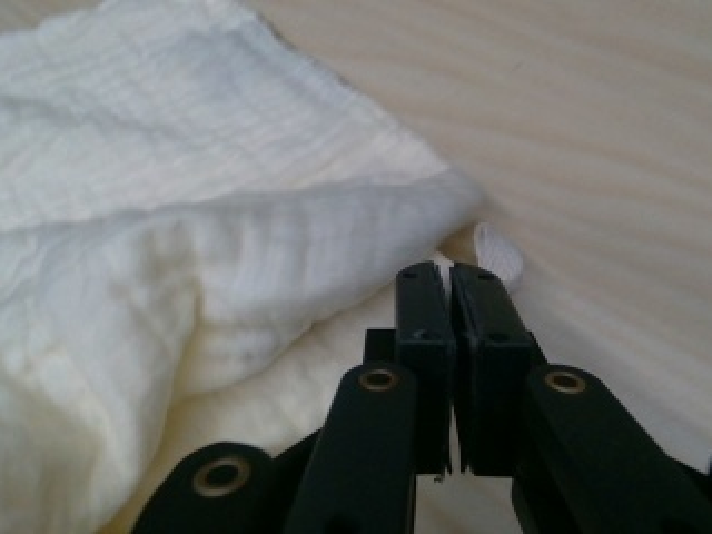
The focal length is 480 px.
how far away is the surface at [697, 190] from the camera in this shot
(Unit: cm)
13.3 centimetres
Compare the surface at [101, 41] with the surface at [412, 332]: which one is closer to the camera?
the surface at [412, 332]
What margin of depth does the surface at [25, 105] have over the surface at [659, 259] in cm?
6.2 centimetres
